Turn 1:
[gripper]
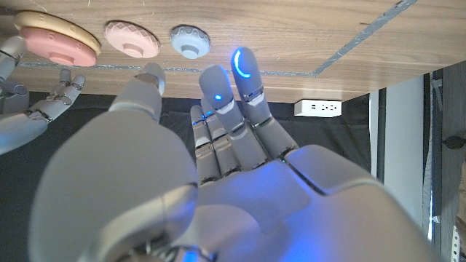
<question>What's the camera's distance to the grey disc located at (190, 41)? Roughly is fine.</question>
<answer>24 centimeters.</answer>
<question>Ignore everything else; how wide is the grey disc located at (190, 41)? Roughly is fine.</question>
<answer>6 centimeters.</answer>
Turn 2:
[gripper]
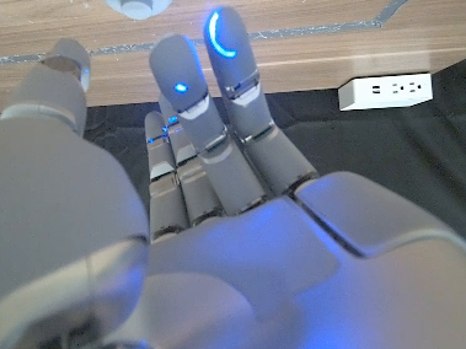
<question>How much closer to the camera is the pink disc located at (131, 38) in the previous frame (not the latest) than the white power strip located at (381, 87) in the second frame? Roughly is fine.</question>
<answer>27 centimeters.</answer>
